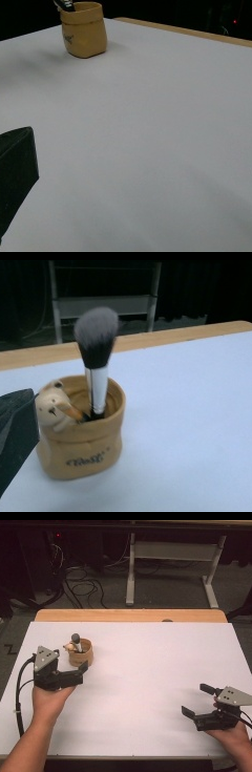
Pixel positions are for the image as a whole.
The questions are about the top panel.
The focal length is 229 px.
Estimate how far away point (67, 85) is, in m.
0.32
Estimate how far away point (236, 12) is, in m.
1.80
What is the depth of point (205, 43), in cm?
41.8
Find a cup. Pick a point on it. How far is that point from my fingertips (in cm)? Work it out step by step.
Where the fingertips would meet: pixel (144, 139), depth: about 11.2 cm
Cup: pixel (84, 29), depth: about 37.3 cm
Ahead = object depth - fingertip depth = 37.3 - 11.2 = 26.1 cm
Right of the fingertips: about -7.8 cm
Down from the fingertips: about -16.4 cm
Distance = sqrt(ahead^2 + right^2 + down^2) = sqrt(26.1^2 + (-7.8)^2 + (-16.4)^2) = 31.8 cm
